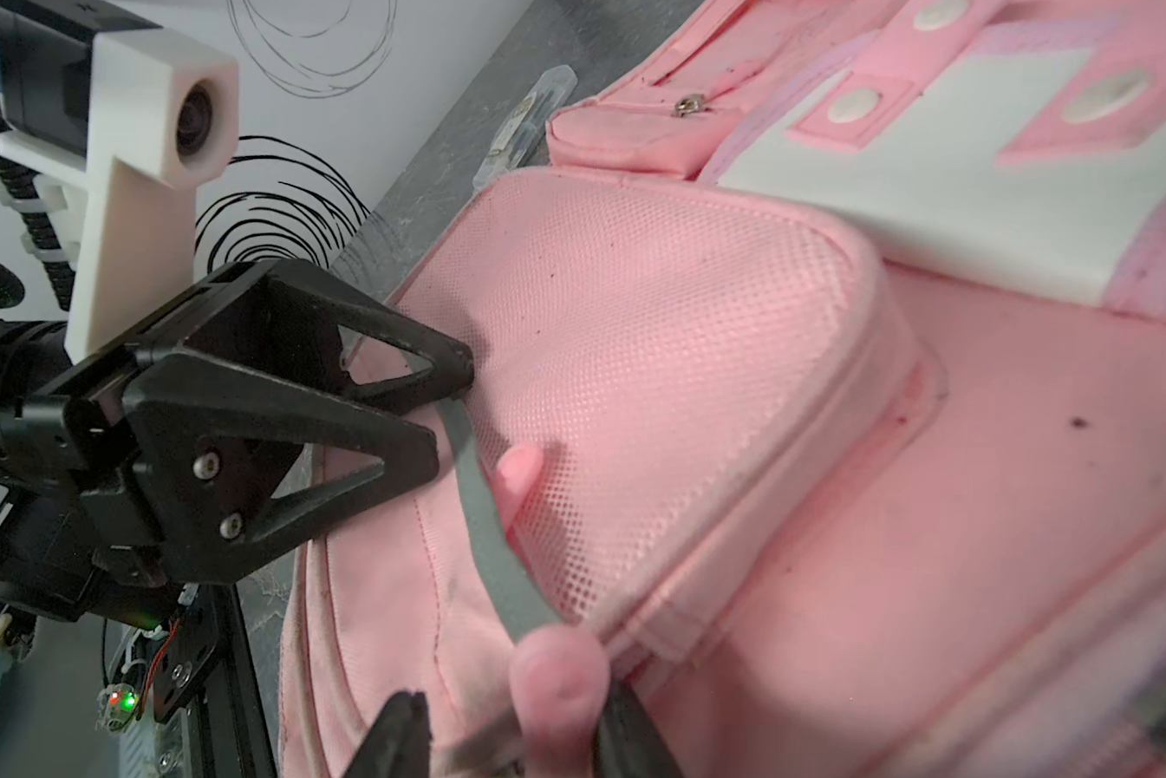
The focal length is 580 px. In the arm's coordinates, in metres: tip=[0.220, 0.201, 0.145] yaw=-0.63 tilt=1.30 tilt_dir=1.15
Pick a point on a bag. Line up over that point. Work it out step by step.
Bag: pixel (942, 539)
Going straight down, the gripper lands at: (498, 713)
Offset right in the image ~ 0.068 m
Offset up in the image ~ 0.016 m
Image right, in the arm's axes = (cos(yaw), sin(yaw)) = (cos(-0.63), sin(-0.63)) = (0.808, -0.589)
Image up, in the arm's axes = (-sin(yaw), cos(yaw)) = (0.589, 0.808)
Move = offset right * image right + offset up * image up = 0.068 * (0.808, -0.589) + 0.016 * (0.589, 0.808) = (0.064, -0.027) m
Target = tip + move = (0.220, 0.201) + (0.064, -0.027) = (0.284, 0.174) m
Distance to move = sqrt(0.064**2 + (-0.027)**2) = 0.069 m
Lined up to begin with (within 0.02 m)? 0.069 >= 0.02, so no
